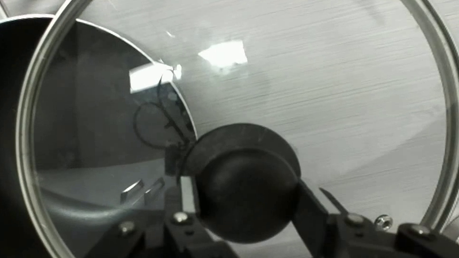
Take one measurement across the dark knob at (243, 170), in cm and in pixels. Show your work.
Real span ≈ 5.7 cm
Edge pixels: (229, 124), (264, 240)
Apparent span = sqrt((264 - 229)^2 + (240 - 124)^2) = 121 px
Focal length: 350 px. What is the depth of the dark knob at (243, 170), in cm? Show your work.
Depth = focal length * real span / apparent span = 350 * 5.7 / 121 = 16.5 cm
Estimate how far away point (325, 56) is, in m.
0.368
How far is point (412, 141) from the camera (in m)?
0.401
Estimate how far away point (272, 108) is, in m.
0.386
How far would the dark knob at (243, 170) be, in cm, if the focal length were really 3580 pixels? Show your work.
Depth = focal length * real span / apparent span = 3580 * 5.7 / 121 = 168.6 cm
